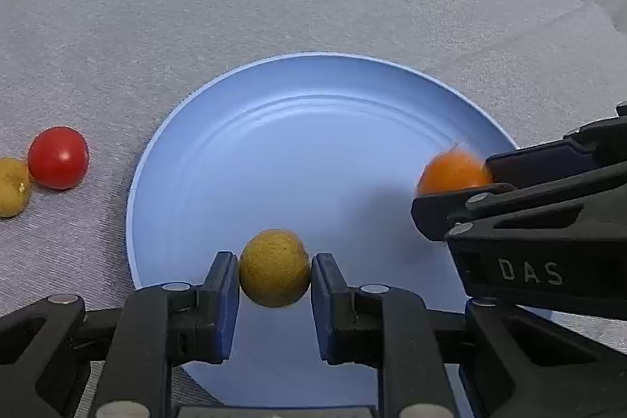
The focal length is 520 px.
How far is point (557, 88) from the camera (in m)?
0.33
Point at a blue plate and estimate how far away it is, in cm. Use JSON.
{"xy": [320, 147], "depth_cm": 26.5}
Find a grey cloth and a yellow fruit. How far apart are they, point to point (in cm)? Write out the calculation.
Grey cloth: pixel (555, 9), depth ≈ 38.9 cm
Yellow fruit: pixel (274, 266), depth ≈ 14.2 cm
Difference across the image ≈ 28.1 cm
Depth difference = 38.9 - 14.2 = 24.7 cm
Total distance = √(difference across the image² + depth difference²) = √(28.1² + 24.7²) = 37.4 cm
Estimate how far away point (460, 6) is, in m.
0.37
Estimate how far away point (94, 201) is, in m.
0.24
